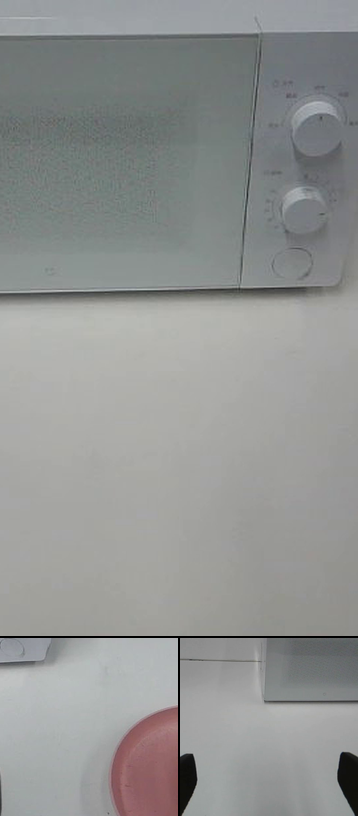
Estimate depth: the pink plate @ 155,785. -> 38.2 cm
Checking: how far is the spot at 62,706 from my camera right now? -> 47.9 cm
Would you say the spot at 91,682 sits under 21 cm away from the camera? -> no
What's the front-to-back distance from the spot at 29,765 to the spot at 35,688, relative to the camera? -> 8.6 cm
